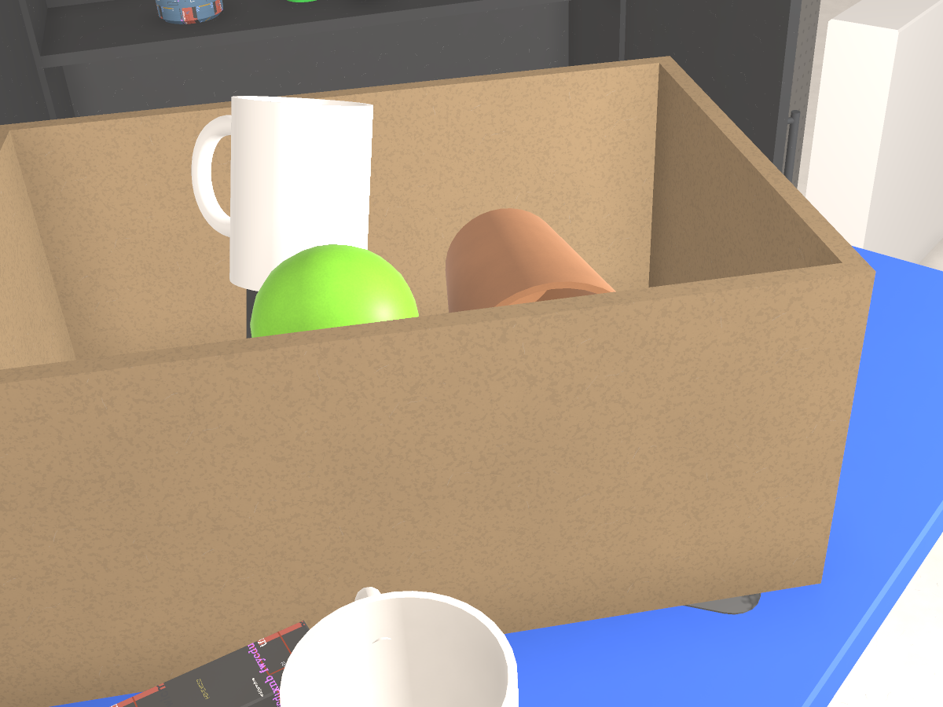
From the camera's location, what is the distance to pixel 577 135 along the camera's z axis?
0.663 metres

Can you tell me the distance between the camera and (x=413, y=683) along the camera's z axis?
41.0cm

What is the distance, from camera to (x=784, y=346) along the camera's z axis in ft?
1.488

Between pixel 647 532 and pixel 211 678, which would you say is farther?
pixel 647 532

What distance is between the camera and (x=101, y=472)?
1.418ft

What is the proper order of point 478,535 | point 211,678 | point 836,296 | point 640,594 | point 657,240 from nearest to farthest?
point 211,678 < point 836,296 < point 478,535 < point 640,594 < point 657,240

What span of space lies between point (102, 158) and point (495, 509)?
0.312m

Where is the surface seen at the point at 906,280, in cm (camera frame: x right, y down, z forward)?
(29.4, -4.9, 76.3)

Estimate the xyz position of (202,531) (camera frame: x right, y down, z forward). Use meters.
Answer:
(-0.109, 0.072, 0.456)

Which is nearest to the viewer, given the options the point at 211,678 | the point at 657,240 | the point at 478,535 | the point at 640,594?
the point at 211,678

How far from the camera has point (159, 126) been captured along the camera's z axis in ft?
2.029

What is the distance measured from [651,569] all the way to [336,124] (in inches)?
9.83

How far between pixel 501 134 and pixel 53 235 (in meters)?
0.263

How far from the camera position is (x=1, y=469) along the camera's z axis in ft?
1.391

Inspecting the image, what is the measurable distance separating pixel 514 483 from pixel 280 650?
11.6 cm

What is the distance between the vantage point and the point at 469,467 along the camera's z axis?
1.512 feet

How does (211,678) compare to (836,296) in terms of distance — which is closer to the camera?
(211,678)

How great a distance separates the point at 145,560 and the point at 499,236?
21.0cm

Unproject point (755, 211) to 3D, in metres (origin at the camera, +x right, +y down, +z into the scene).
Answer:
(0.134, -0.067, 0.531)

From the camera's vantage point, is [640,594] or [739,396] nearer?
[739,396]

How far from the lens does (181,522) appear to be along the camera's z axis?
0.452 m

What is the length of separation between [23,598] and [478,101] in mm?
356

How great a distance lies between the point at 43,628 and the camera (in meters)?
0.470
